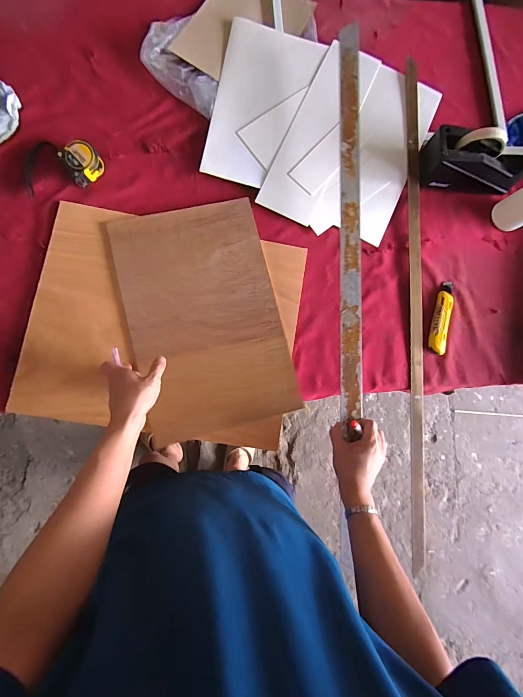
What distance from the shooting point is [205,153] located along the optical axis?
0.653 m

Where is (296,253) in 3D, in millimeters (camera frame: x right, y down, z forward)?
(70, -189, 658)

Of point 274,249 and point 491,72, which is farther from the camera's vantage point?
point 491,72

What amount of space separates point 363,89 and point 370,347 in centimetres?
55.6

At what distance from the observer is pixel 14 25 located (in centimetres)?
67.4

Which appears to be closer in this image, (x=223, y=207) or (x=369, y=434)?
(x=369, y=434)

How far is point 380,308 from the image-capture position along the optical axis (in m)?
0.657

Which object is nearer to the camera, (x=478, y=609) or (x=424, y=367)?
(x=424, y=367)

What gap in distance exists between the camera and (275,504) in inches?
20.41

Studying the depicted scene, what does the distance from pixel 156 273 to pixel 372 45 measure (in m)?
0.729

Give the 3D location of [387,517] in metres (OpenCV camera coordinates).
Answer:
(0.517, 0.698, 1.361)

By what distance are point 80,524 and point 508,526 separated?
69.10 inches

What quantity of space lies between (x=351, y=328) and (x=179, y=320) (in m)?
0.318

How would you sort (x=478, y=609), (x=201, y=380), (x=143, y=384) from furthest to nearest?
(x=478, y=609), (x=201, y=380), (x=143, y=384)

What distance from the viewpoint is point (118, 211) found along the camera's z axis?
2.076ft

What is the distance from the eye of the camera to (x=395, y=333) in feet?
2.181

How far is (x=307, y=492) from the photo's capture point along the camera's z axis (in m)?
1.368

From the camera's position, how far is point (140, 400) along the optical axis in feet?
1.527

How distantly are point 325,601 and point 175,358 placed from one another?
43.0cm

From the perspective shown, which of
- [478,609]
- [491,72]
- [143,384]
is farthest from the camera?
[478,609]

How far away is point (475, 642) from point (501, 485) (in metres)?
0.620

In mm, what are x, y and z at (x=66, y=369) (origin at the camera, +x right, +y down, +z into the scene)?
(-345, 37, 584)

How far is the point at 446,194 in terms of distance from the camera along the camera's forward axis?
0.703 m
